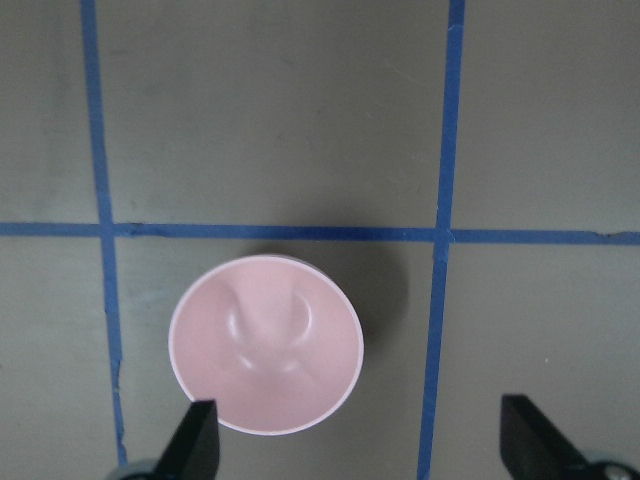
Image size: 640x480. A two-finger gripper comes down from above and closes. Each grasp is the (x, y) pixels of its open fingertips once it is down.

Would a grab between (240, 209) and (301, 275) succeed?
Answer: No

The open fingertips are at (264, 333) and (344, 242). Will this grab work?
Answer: Yes

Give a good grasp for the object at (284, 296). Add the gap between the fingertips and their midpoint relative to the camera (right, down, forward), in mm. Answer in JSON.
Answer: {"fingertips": [[270, 329], [370, 363]], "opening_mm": 71, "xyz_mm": [0, 71, 314]}

